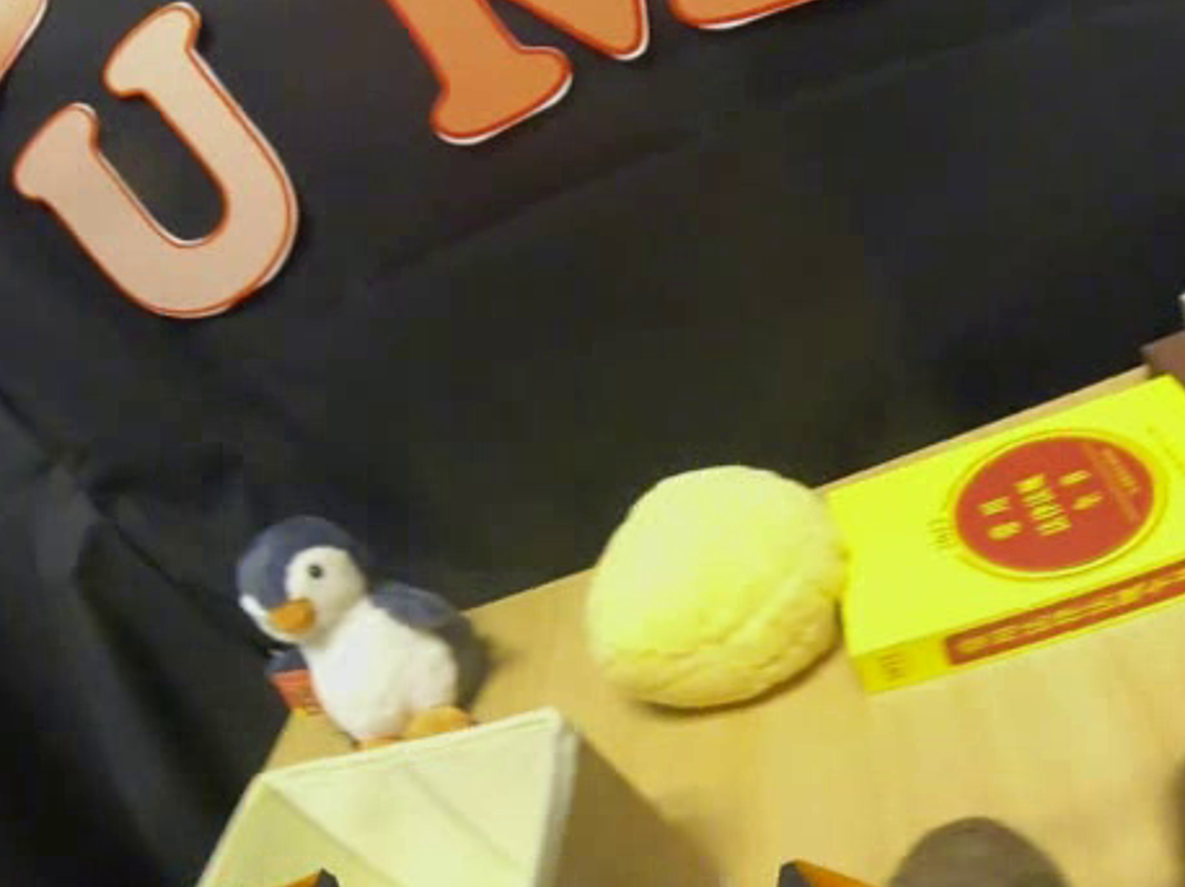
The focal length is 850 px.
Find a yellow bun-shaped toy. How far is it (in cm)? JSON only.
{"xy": [723, 559], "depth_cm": 46.3}
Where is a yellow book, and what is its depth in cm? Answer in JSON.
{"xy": [1090, 513], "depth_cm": 42.9}
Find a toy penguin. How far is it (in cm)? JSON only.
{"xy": [389, 642], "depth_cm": 61.3}
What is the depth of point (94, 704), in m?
0.909
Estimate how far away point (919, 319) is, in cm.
62.3
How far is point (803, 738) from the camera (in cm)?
46.6
